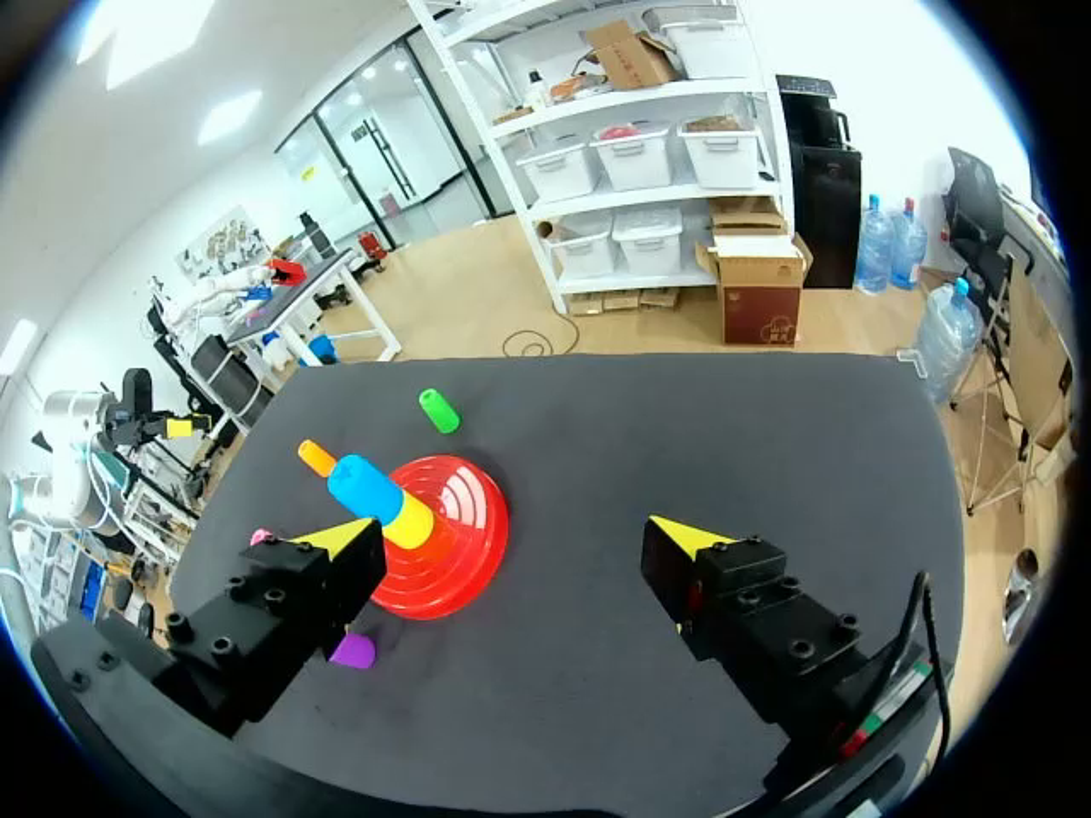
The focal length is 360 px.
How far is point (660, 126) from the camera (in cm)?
105.1
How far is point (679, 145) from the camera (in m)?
1.089
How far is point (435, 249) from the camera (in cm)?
351.3
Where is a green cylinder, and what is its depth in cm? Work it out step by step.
Position in the image: (440, 413)
Endpoints: (423, 390), (454, 429)
Size in the image = sqrt((454 - 423)**2 + (429 - 390)**2) = 50 px
Actual size ~ 5.8 cm
Distance = focal length * actual size / size in the image = 360 * 5.8 / 50 = 41.8 cm
